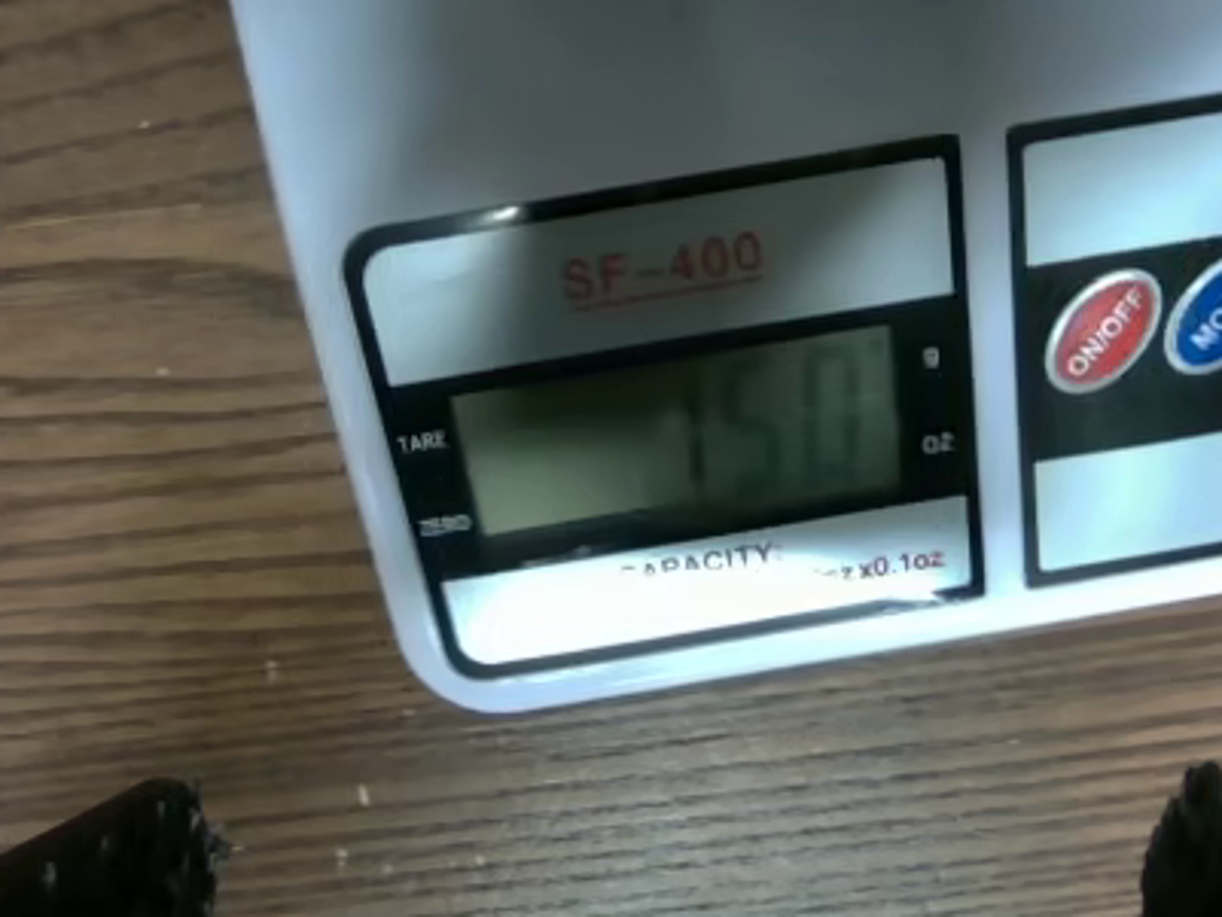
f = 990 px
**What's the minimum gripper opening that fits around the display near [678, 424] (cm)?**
About 1.8 cm.

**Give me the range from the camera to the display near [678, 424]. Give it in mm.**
About 116 mm.

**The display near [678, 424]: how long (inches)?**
About 2.0 in.

